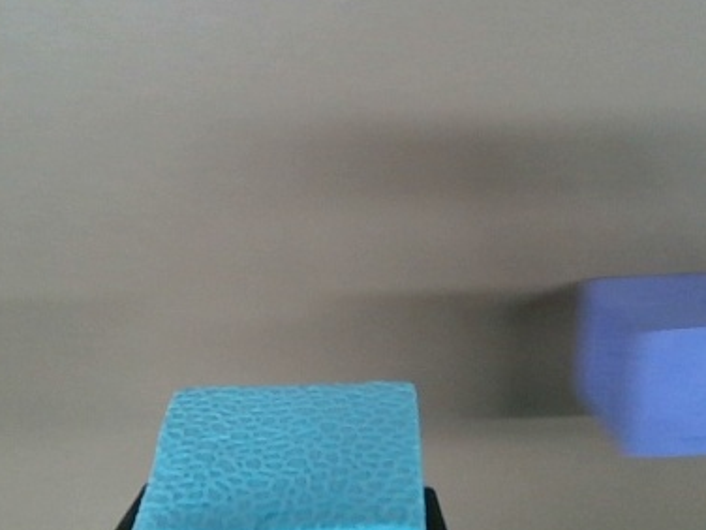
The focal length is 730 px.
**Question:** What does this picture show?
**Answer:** A textured light-blue pad, likely part of a gripper, is at the bottom, with a bluish-purple block to the right on a plain greyish-brown surface.

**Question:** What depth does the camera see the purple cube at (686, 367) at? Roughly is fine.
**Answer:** Relative to the camera, the purple cube at (686, 367) sits at a depth of 296 mm.

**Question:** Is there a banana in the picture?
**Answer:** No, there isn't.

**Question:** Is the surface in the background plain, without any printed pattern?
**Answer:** Yes, it is plain.

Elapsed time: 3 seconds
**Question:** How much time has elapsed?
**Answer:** 3 seconds

